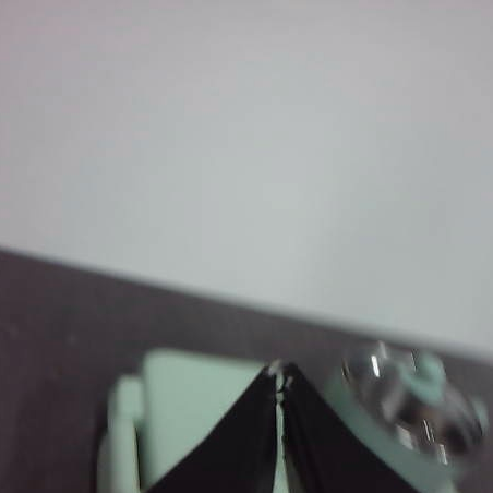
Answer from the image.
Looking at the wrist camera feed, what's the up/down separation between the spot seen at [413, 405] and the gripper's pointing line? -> 9 inches down
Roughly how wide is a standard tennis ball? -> About 6.7 centimetres
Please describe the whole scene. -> The photo is blurry, with a plain pale background above a dark area. Pale mint-green objects sit near the bottom, with a shiny silver part on the right. Black gripper fingers reach in from the bottom edge in front of them.
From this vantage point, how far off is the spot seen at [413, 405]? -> 20 inches
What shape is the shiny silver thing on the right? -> The shiny silver thing has a rounded shape.
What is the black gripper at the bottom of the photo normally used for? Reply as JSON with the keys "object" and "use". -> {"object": "black gripper", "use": "grasping and holding things"}
